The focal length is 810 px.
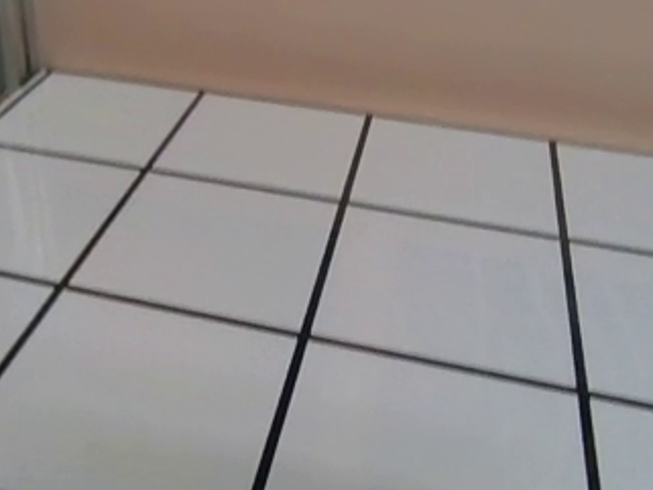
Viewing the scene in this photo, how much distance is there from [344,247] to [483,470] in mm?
128

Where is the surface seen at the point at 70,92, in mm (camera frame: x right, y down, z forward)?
(-155, -92, 470)

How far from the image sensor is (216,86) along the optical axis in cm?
51.5

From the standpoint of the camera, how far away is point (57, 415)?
0.261m

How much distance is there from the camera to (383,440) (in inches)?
10.66

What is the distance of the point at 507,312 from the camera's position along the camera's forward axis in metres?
0.335

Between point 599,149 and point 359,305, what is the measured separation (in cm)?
20.5

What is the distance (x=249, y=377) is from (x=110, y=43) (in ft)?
1.015

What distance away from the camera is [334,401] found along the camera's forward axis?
0.282 meters

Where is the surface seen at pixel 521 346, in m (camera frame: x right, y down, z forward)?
(0.072, 0.038, 0.317)

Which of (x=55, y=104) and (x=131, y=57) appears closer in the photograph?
(x=55, y=104)

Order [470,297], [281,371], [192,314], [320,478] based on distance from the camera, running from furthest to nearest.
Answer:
[470,297] > [192,314] > [281,371] > [320,478]

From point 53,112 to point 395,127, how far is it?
195mm

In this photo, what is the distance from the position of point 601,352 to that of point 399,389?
0.272 feet

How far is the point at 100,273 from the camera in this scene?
12.88 inches

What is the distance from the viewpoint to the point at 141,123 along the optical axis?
0.444 meters

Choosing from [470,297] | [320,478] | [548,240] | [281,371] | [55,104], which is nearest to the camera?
[320,478]

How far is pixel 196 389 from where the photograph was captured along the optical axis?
279mm

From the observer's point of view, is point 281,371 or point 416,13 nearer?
point 281,371

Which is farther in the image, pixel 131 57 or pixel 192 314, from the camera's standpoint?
pixel 131 57

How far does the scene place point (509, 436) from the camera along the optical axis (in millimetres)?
278

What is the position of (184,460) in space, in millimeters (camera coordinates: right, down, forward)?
(-45, 69, 253)
